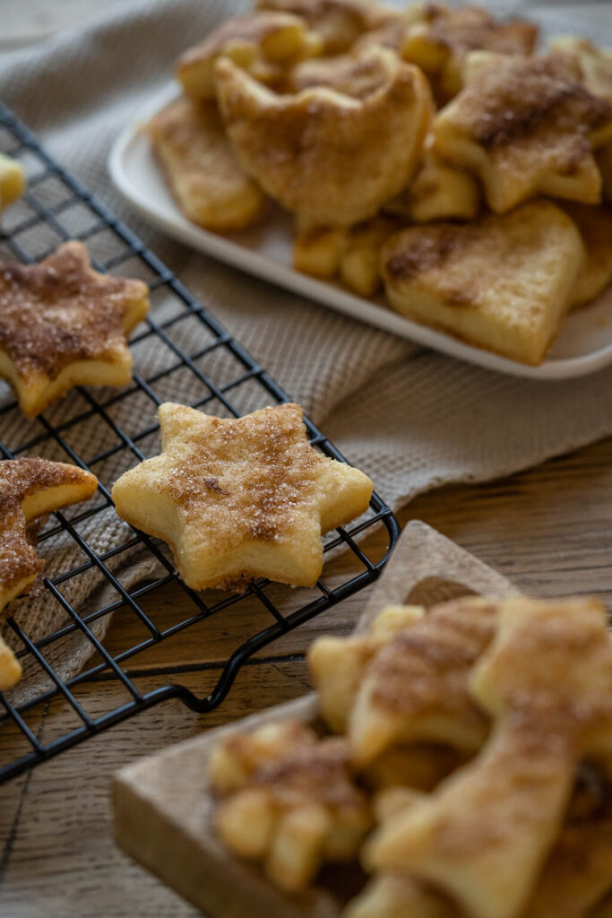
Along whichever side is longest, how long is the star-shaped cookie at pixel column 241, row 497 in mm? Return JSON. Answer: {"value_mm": 63}
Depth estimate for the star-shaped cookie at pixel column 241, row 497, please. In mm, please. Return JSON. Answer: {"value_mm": 387}
